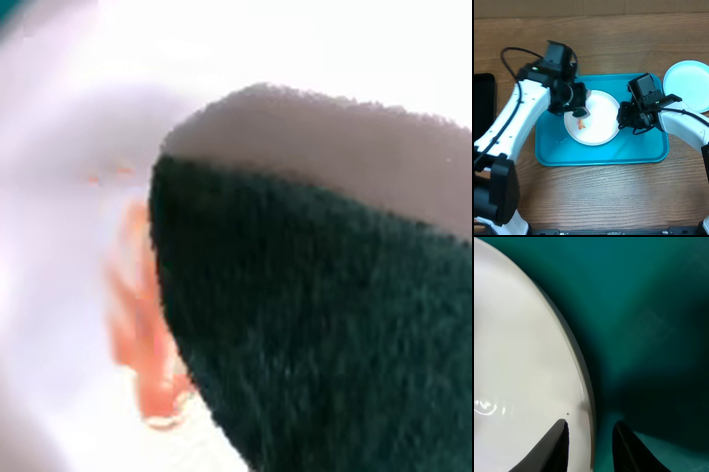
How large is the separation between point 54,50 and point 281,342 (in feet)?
0.408

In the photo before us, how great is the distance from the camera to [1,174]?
6.84 inches

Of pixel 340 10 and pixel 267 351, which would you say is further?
pixel 340 10

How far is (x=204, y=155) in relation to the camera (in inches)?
2.55

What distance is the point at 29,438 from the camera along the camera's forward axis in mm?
192

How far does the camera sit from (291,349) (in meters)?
0.062

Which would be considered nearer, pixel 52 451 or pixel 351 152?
pixel 351 152

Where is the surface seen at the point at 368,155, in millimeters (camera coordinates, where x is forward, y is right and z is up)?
(63, 11, 7)

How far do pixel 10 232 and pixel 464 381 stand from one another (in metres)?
0.139

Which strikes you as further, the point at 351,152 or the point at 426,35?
the point at 426,35

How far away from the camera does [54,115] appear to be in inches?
6.84

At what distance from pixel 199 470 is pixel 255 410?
5.83 inches

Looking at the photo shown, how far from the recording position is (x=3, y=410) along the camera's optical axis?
0.188m

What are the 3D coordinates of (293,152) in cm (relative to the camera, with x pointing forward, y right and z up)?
(6.3, 0.5, 0.7)

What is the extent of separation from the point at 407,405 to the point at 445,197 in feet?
0.056

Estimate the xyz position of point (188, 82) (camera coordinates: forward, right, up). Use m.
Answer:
(0.179, -0.011, 0.036)

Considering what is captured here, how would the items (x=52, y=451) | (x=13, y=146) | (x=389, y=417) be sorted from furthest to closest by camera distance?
(x=52, y=451) → (x=13, y=146) → (x=389, y=417)

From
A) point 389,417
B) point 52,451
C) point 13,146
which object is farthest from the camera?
point 52,451

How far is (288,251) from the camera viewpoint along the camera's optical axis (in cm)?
6.0

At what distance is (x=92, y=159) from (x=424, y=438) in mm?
132

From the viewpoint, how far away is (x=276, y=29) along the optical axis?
17.9cm

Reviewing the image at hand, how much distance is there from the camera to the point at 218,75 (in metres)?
0.180
